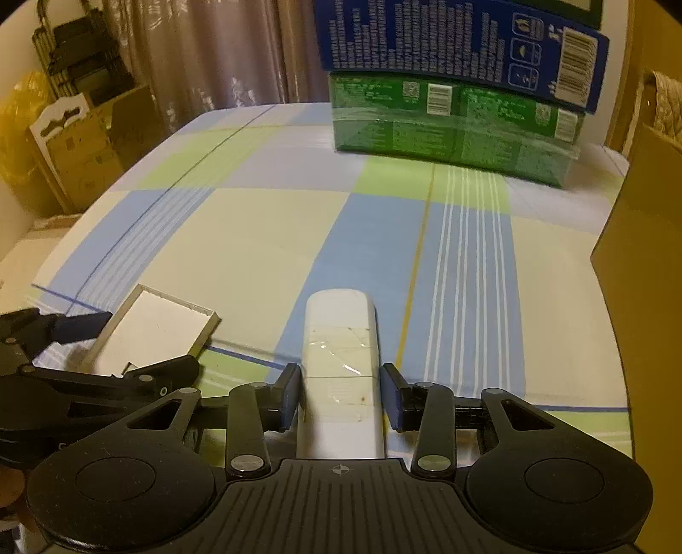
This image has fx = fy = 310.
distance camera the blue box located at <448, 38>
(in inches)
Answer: 8 in
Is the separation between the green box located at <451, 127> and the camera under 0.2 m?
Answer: Nope
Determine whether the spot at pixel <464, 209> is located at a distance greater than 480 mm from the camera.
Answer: Nope
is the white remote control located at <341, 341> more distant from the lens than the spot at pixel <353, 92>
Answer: Nope
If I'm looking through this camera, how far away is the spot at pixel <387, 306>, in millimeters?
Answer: 196 mm
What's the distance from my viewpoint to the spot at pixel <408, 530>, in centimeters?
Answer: 4 cm
